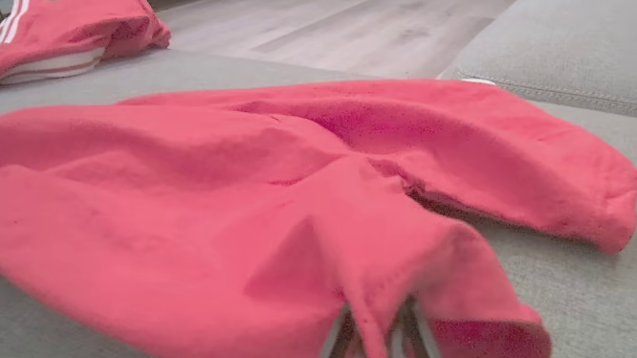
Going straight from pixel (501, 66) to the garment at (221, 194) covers 18.3 inches.
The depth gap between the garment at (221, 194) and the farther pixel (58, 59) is 9.9 inches.
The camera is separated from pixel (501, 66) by 22.2 inches.
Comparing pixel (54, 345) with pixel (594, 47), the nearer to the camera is pixel (54, 345).
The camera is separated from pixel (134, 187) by 8.0 inches.
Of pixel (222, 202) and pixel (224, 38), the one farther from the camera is pixel (224, 38).
